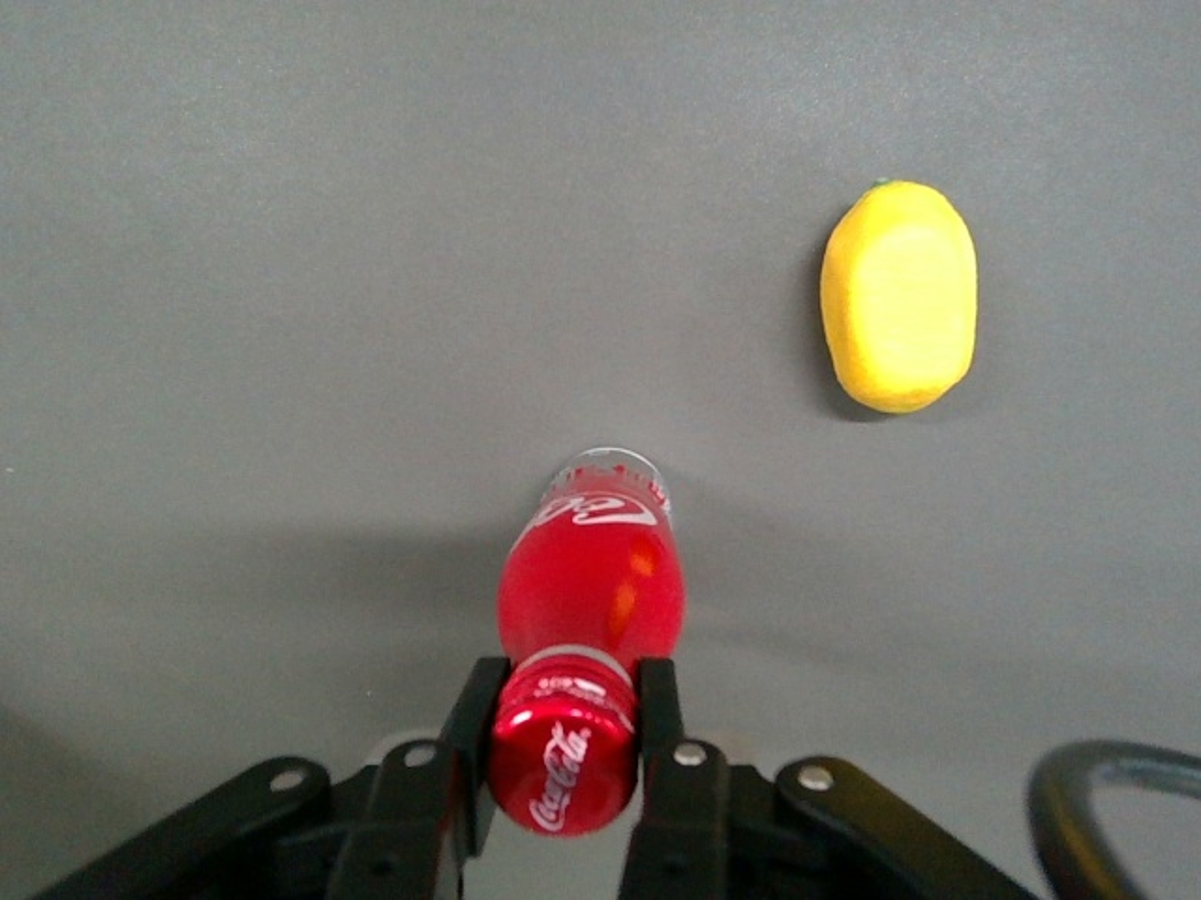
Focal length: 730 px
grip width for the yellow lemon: 2.0 inches
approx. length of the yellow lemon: 3.1 inches
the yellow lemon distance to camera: 9.6 inches
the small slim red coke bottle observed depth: 6.5 inches
